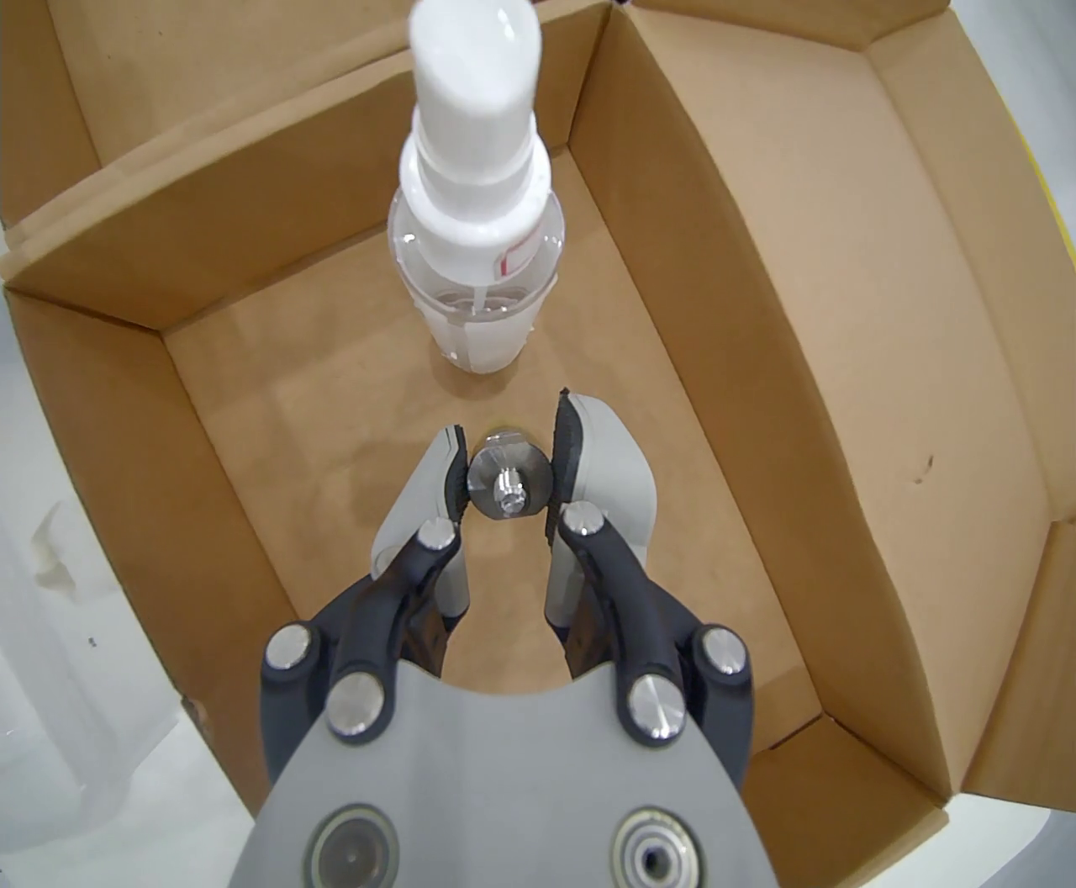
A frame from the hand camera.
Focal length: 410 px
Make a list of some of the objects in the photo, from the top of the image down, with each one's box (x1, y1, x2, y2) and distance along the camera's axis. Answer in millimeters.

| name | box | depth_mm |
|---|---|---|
| brown cardboard box | [0, 0, 1076, 885] | 137 |
| clear spray bottle | [388, 0, 564, 373] | 68 |

